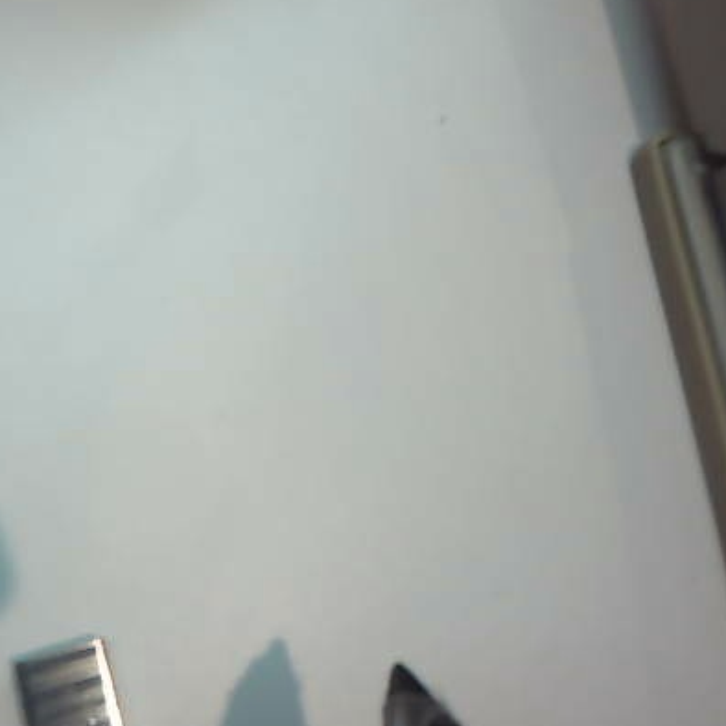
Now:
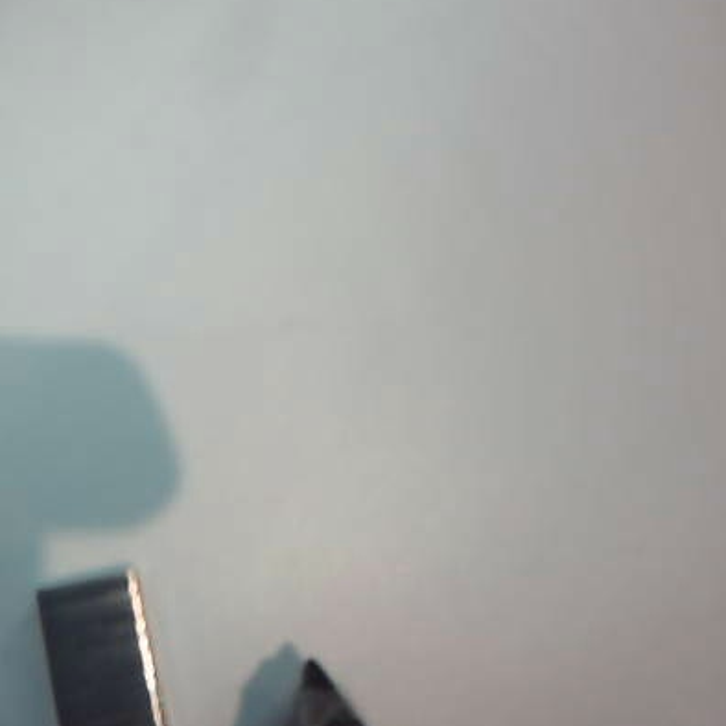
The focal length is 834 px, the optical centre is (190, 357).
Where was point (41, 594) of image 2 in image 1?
[16, 664]
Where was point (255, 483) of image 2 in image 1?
[194, 560]
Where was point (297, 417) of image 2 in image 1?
[225, 505]
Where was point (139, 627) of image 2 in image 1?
[106, 687]
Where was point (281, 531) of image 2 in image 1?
[216, 599]
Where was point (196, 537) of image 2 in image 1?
[148, 607]
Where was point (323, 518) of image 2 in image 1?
[249, 586]
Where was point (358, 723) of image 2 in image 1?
on the gripper
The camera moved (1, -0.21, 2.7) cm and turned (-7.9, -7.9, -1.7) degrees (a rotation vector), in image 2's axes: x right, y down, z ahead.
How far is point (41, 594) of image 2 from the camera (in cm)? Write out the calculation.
Match in image 1: (16, 664)
Lens distortion: small
Without the rotation = (16, 664) rotated by (7.9, 7.9, 1.7) degrees = (131, 531)
Shift in x = 131 - 41 = 90 px
Pixels from centre = 131 - 190 = -59 px
Depth = (focal length · move right - pixels from centre · move ahead) / shift = (834 · 1 - (-59) · 2.7) / 90 = (834 - (-159.3)) / 90 = 993.3 / 90 = 11.0 cm
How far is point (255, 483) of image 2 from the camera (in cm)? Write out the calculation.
Match in image 1: (194, 560)
Lens distortion: small
Without the rotation = (194, 560) rotated by (7.9, 7.9, 1.7) degrees = (304, 444)
Shift in x = 304 - 255 = 49 px
Pixels from centre = 304 - 190 = 114 px
Depth = (focal length · move right - pixels from centre · move ahead) / shift = (834 · 1 - 114 · 2.7) / 49 = (834 - 307.8) / 49 = 526.2 / 49 = 10.7 cm
